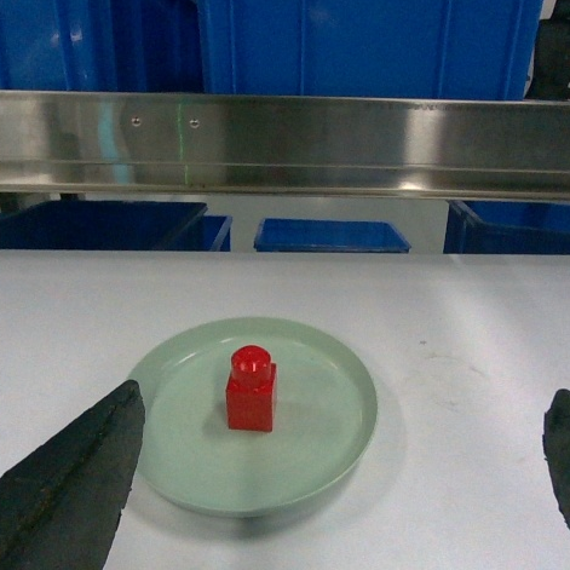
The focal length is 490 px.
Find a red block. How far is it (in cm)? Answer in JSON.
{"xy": [249, 391], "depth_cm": 31.5}
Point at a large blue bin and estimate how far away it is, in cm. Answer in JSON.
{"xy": [322, 42], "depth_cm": 44.9}
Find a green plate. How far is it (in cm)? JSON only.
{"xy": [217, 470], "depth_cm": 30.6}
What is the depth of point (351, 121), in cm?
47.4
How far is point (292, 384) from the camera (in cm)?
37.4
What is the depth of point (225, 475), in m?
0.30
